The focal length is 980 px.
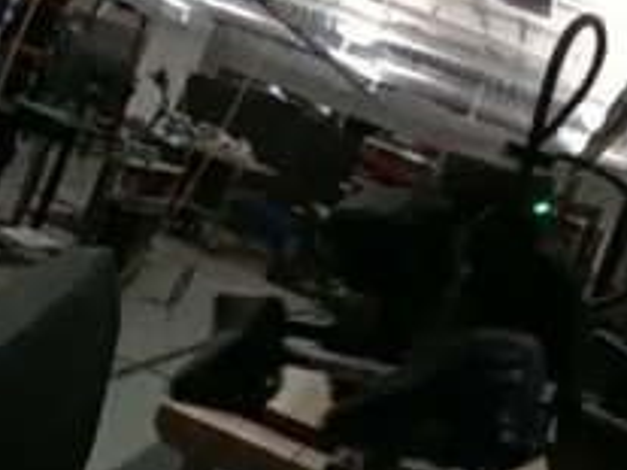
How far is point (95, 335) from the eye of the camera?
10.3 centimetres

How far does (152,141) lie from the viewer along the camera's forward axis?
6.129 metres

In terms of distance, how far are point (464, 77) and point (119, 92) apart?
2.124 metres

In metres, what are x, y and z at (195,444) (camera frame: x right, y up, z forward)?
(-0.211, -0.373, 1.852)

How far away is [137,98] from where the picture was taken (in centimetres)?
614.3

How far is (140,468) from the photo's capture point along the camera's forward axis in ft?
8.081

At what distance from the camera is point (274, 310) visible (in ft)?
1.656

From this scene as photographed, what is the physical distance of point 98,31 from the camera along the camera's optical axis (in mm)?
6037

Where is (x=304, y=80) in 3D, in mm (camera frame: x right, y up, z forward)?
(-52, 969, 6057)

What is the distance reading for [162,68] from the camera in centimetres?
613.6

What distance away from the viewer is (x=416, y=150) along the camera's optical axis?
234.76 inches

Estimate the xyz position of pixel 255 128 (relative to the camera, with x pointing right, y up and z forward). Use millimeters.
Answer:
(-349, 666, 6068)

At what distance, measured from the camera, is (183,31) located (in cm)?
613.3

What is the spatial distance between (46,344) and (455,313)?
41.4 centimetres
